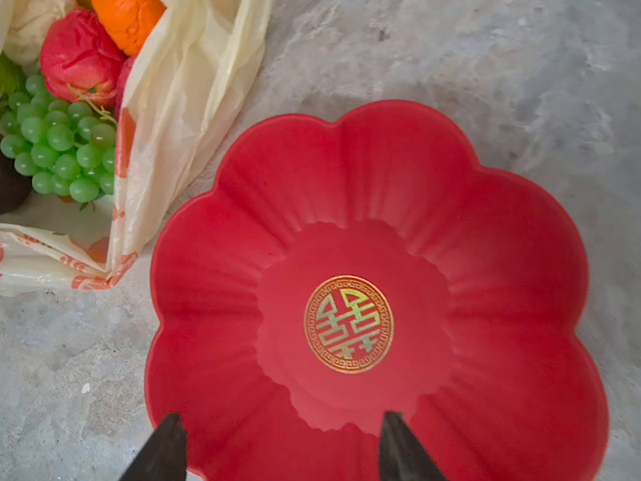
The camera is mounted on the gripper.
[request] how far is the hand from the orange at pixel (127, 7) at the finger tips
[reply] 30.8 centimetres
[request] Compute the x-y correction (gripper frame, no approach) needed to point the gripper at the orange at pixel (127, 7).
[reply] left 12.2 centimetres and up 8.3 centimetres
